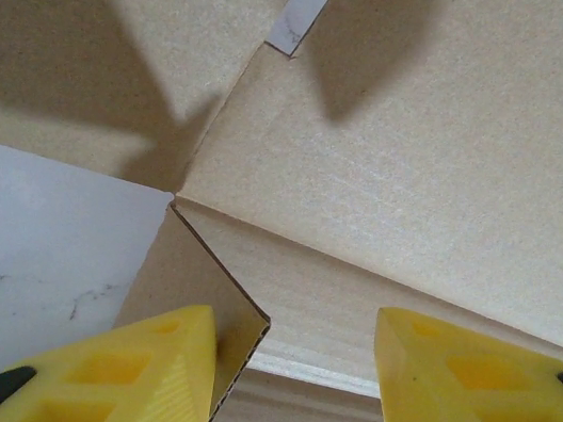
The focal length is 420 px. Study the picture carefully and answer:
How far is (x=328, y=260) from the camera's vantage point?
140 millimetres

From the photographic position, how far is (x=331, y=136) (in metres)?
0.109

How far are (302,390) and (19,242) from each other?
0.110 meters

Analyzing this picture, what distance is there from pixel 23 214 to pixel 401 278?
0.126 m

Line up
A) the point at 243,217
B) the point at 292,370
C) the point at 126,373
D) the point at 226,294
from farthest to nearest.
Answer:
1. the point at 292,370
2. the point at 243,217
3. the point at 226,294
4. the point at 126,373

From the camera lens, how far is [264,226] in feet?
0.419

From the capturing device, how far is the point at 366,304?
5.88 inches

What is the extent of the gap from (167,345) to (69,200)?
82mm

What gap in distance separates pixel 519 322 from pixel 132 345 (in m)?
0.165

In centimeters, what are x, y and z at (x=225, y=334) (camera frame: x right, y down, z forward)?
(-1.2, 2.6, 8.9)

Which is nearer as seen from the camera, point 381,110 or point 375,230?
point 381,110

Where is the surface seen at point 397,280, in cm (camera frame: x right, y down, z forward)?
(4.2, 2.5, 15.1)

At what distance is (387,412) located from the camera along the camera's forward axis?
86 millimetres

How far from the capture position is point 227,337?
0.089 meters

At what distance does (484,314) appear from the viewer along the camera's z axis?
6.65 inches

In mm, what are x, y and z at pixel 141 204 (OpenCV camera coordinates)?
(-47, -2, 143)

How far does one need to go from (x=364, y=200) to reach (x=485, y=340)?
5.7 cm

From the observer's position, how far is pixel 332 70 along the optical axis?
0.097 metres

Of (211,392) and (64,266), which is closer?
(211,392)

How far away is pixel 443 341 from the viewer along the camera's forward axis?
0.074 meters

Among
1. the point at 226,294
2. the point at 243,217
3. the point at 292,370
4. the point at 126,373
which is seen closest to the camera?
the point at 126,373

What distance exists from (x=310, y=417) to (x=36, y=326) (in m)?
0.102
